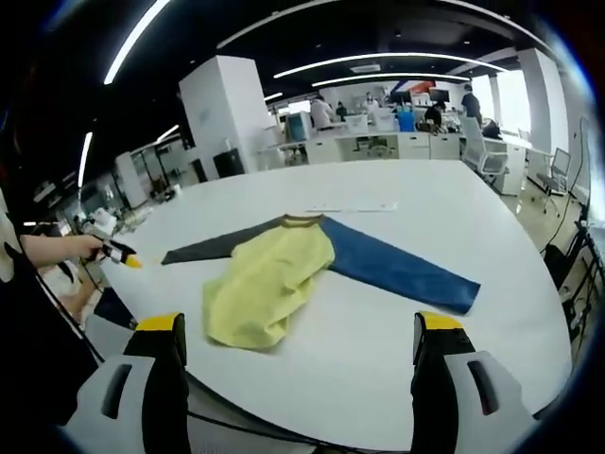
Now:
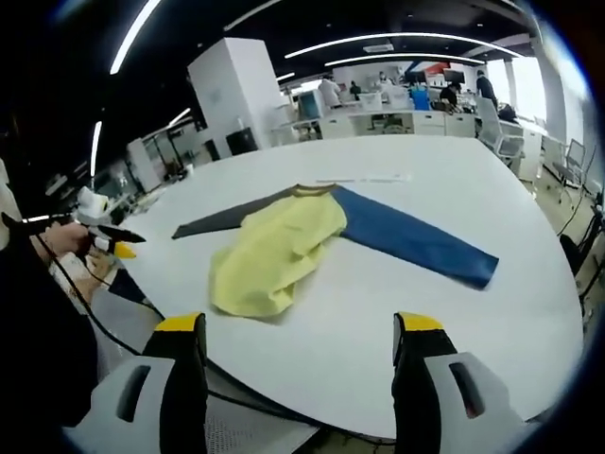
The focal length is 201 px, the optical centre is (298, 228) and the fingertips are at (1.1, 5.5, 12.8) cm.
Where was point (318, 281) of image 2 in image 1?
[309, 313]
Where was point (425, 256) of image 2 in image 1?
[410, 287]
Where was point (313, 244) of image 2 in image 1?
[303, 277]
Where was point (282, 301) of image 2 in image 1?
[277, 333]
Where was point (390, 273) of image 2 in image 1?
[378, 305]
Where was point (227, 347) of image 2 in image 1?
[224, 375]
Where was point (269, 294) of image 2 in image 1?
[264, 328]
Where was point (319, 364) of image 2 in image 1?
[314, 389]
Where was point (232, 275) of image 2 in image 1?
[226, 307]
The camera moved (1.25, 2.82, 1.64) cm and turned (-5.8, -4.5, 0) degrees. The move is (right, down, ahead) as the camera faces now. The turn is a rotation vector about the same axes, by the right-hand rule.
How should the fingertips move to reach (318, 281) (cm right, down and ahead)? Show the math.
In image 1: (309, 313)
Lens distortion: small
Without the rotation = (309, 313) rotated by (5.8, 4.5, 0) degrees = (324, 290)
Shift in y = 290 − 281 = 9 px, too small to triangulate
Estimated depth ≈ 32.0 cm
Right of the camera ≈ 3.3 cm
Down from the camera ≈ 8.8 cm
From the fingertips = (right, down, depth) − fingertips = (3.3, 8.8, 32.0) − (1.1, 5.5, 12.8) = (2.2, 3.3, 19.2) cm
Is that point where the fingertips would close? no
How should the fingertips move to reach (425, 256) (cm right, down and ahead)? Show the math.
In image 1: (410, 287)
Lens distortion: too large to triangulate
Estimated depth ≈ 28.4 cm
Right of the camera ≈ 21.3 cm
Down from the camera ≈ 4.8 cm
From the fingertips = (right, down, depth) − fingertips = (21.3, 4.8, 28.4) − (1.1, 5.5, 12.8) = (20.2, -0.7, 15.6) cm
Is that point where the fingertips would close? no
